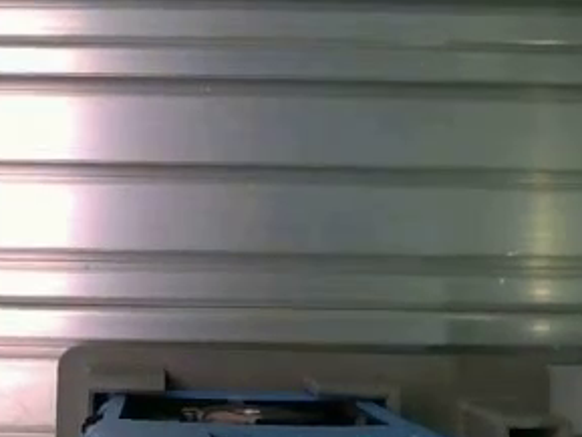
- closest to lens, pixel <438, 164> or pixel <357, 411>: Pixel <357, 411>.
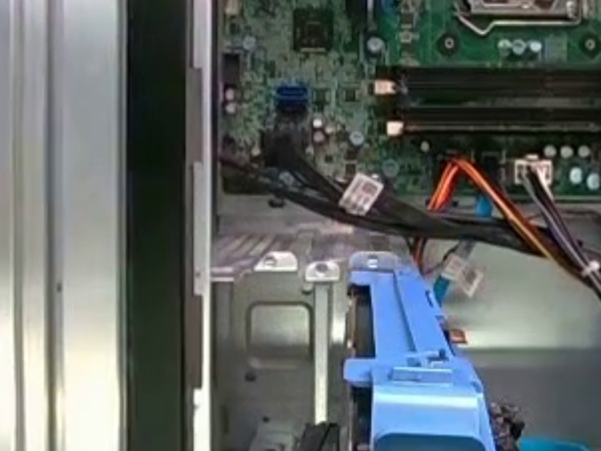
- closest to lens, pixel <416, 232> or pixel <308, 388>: Pixel <416, 232>.
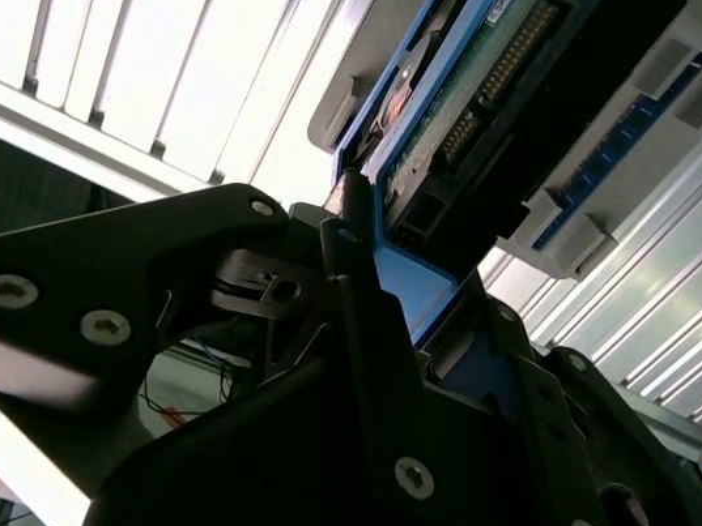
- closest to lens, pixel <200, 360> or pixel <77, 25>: Pixel <77, 25>.
